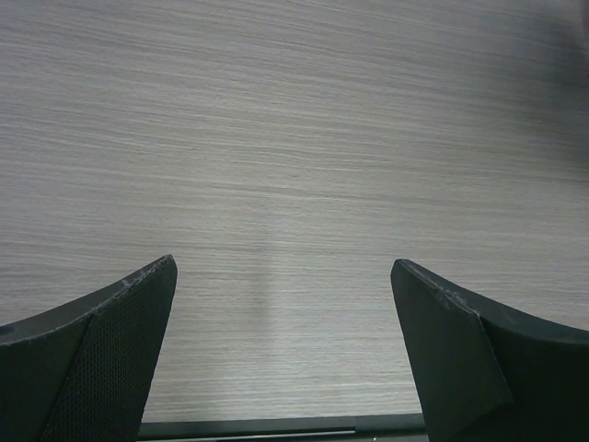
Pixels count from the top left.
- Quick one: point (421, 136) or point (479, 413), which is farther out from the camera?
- Point (421, 136).
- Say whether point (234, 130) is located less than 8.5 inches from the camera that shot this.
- Nope.
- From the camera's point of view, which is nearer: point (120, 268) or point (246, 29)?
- Point (120, 268).
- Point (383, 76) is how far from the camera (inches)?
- 18.2 inches.
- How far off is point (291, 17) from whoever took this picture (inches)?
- 17.9 inches.
